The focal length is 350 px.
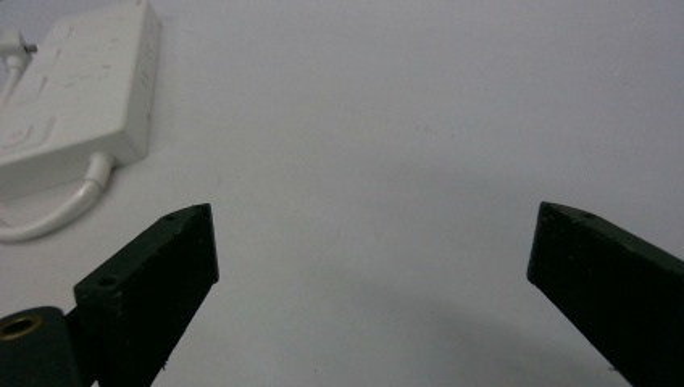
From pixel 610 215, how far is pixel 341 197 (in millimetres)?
117

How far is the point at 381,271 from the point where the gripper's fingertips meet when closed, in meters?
0.04

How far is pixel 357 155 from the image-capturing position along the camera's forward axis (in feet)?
0.63

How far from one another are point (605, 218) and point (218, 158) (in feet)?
0.64

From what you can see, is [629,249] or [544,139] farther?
[544,139]

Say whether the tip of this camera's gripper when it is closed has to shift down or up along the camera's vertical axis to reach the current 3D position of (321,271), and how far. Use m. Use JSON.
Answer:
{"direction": "down", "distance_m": 0.027}

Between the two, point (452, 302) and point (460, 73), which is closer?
point (452, 302)

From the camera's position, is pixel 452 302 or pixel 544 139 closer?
pixel 452 302

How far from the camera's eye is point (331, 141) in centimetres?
20.2

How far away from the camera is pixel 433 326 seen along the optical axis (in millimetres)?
128

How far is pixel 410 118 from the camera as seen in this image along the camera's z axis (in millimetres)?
205

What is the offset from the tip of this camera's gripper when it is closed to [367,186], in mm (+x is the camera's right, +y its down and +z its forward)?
(4, -10, 64)

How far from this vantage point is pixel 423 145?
0.19m

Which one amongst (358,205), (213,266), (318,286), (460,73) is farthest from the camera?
(460,73)

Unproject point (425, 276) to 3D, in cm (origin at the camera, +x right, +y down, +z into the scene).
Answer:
(3.4, 3.4, 14.1)

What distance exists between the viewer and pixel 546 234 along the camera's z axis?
8.8 centimetres

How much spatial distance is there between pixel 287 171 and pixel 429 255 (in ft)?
0.29

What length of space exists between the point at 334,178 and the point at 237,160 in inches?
2.37

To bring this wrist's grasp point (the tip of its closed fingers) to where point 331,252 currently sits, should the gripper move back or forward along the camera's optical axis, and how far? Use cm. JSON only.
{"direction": "forward", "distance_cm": 4.2}

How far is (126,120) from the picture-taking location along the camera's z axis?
8.03 inches

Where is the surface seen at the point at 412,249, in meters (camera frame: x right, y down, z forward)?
(0.030, 0.024, 0.150)

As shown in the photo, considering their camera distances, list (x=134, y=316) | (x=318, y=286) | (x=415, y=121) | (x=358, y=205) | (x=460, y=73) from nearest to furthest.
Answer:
(x=134, y=316), (x=318, y=286), (x=358, y=205), (x=415, y=121), (x=460, y=73)

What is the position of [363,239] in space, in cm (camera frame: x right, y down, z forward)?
(1.0, 2.1, 15.6)

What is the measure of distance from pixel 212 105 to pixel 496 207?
19.2 cm

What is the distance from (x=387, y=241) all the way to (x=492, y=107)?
108 mm

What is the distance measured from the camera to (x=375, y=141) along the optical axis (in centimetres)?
19.7

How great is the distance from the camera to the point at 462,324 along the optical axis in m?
0.13
